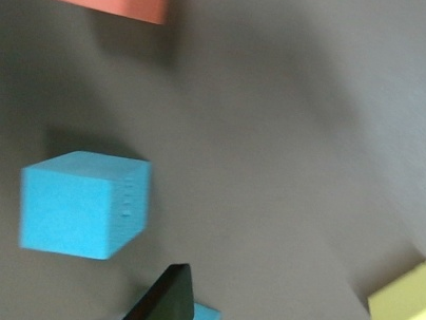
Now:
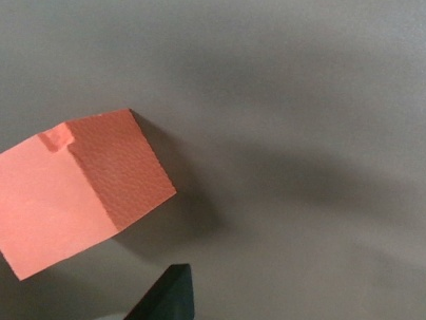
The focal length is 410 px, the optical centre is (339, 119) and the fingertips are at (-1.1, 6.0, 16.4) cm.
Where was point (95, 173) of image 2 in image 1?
out of view
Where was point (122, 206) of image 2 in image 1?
[134, 3]
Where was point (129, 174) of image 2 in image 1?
out of view
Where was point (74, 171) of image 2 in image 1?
out of view
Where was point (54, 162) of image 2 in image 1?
out of view
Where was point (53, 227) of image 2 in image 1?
out of view
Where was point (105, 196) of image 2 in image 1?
out of view
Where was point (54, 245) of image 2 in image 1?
out of view
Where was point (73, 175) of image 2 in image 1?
out of view
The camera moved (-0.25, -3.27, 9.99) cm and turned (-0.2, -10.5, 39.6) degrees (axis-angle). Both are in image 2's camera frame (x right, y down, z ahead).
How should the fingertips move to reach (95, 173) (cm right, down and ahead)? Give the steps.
Same point in image 1: out of view, so can't triangulate
Depth ~ 19.9 cm
Right of the camera ~ -12.0 cm
Down from the camera ~ 2.7 cm
Offset = (right, down, depth) - fingertips = (-12.0, 2.7, 19.9) - (-1.1, 6.0, 16.4) = (-10.9, -3.3, 3.5) cm
Would the fingertips close on that exact spot? no
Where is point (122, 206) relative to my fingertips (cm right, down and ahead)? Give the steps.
Same point in image 1: (134, 3)
Lens distortion: small
Without the rotation = (134, 3) rotated by (0.2, 10.5, -39.6) degrees = (192, 132)
Disparity in y = 132 - 206 = -74 px
Pixels from centre = 132 - 119 = 13 px
Depth = (focal length * move down - pixels from centre * move ahead) / disparity = (410 * (-3.27) - 13 * 9.99) / (-74) = (-1340.7 - 129.87) / (-74) = -1470.57 / (-74) = 19.9 cm
Right of the camera = (x - centre x) * depth / focal length = (122 - 339) * 19.9 / 410 = -10.5 cm
Down from the camera = (y - centre y) * depth / focal length = (206 - 119) * 19.9 / 410 = 4.2 cm
Offset = (right, down, depth) - fingertips = (-10.5, 4.2, 19.9) - (-1.1, 6.0, 16.4) = (-9.4, -1.8, 3.5) cm
Would the fingertips close on that exact spot? no
